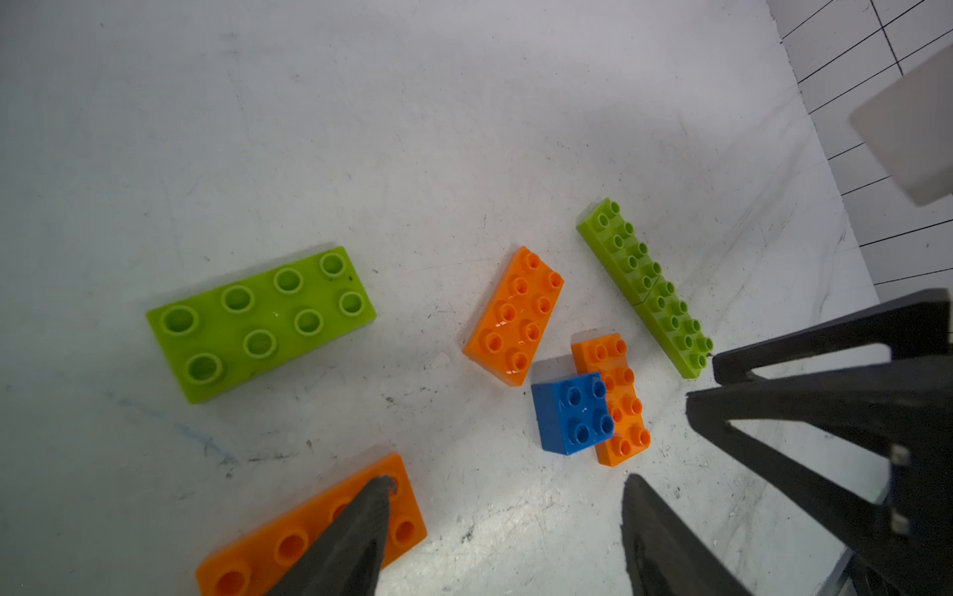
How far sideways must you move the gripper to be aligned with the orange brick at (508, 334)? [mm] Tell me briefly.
About 10 mm to the right.
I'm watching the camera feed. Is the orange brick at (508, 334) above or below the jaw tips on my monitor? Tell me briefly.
In the camera image, the orange brick at (508, 334) is above the jaw tips.
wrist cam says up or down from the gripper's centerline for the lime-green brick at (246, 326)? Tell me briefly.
Direction: up.
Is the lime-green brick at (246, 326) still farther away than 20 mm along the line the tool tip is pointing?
yes
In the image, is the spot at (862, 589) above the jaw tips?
No.
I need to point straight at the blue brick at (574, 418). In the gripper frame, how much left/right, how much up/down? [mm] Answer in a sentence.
Move 41 mm to the right and 32 mm down.
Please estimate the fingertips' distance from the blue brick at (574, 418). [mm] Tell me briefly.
About 76 mm.
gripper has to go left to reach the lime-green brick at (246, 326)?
yes
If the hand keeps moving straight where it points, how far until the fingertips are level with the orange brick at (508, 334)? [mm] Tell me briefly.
76 mm from the fingertips.
